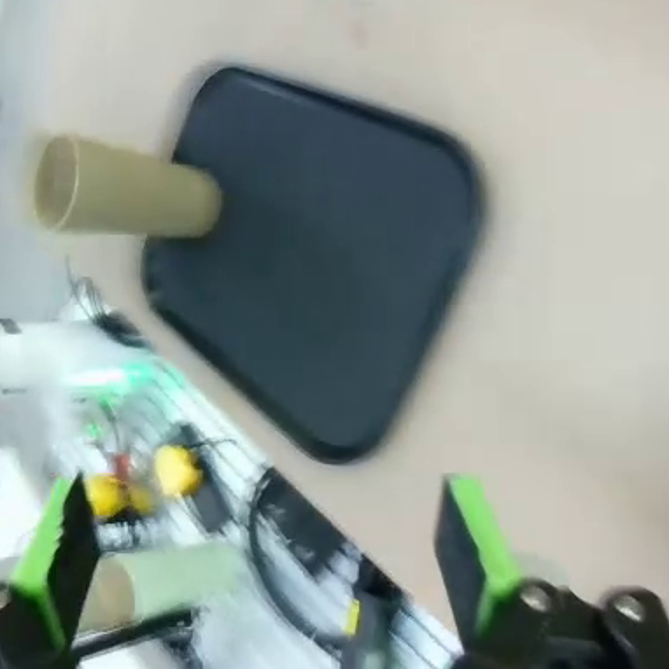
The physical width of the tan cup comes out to 0.074 m.
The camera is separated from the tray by 0.488 m.
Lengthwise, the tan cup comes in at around 0.181 m.
